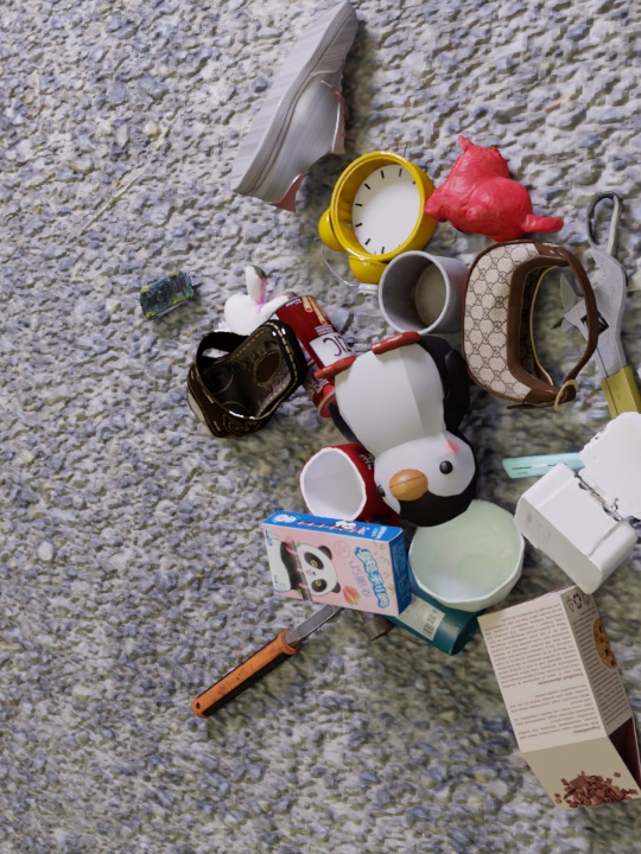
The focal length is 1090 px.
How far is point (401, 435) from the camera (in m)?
1.022
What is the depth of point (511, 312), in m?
1.019
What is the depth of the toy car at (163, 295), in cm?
133.1
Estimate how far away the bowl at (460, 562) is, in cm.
110.3
